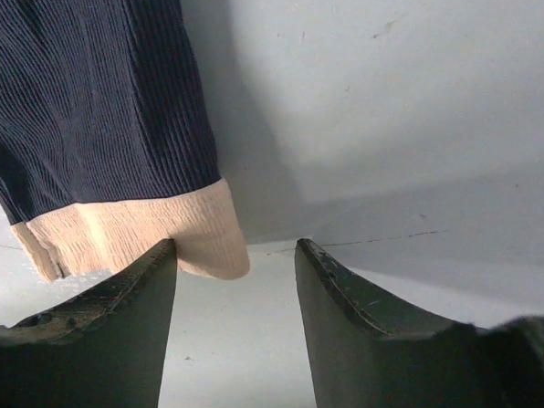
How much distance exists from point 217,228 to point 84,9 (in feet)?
0.287

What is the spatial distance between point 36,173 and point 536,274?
0.202m

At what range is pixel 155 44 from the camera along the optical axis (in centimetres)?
12.1

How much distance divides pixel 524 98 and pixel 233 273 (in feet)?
0.351

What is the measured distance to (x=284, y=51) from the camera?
0.123 meters

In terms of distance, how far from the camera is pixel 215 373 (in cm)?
21.7

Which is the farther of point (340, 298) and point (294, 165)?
point (294, 165)

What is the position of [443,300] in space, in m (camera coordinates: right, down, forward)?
(0.060, 0.034, 0.145)

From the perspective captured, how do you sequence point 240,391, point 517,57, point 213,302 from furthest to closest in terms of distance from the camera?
1. point 240,391
2. point 213,302
3. point 517,57

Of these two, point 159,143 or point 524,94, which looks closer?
point 524,94

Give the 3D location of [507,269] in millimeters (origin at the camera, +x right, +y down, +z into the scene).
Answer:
(75, 21, 132)

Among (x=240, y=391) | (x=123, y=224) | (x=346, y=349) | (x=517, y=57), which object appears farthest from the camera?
(x=240, y=391)

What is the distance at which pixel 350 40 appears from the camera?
11.5 cm

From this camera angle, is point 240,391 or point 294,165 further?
point 240,391

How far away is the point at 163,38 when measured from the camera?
121mm

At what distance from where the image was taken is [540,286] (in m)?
0.131

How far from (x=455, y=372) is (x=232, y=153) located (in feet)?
0.367

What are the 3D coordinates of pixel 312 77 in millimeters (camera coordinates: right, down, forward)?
(12, -40, 124)

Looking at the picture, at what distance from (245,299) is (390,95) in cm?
10.9

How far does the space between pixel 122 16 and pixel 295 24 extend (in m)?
0.053

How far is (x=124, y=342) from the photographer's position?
7.6cm

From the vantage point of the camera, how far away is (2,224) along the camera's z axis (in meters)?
0.226

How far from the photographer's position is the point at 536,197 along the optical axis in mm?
119
